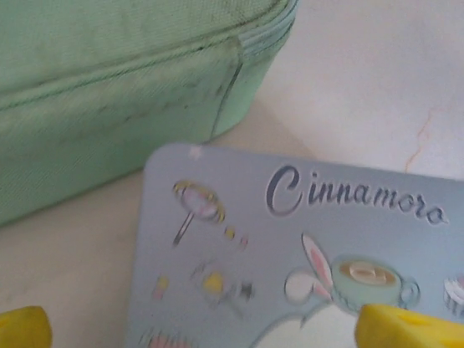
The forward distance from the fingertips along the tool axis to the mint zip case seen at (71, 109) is 0.059 m.
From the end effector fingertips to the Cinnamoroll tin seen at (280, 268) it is 0.041 m.
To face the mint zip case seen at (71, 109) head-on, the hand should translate 0.050 m left and 0.049 m up.
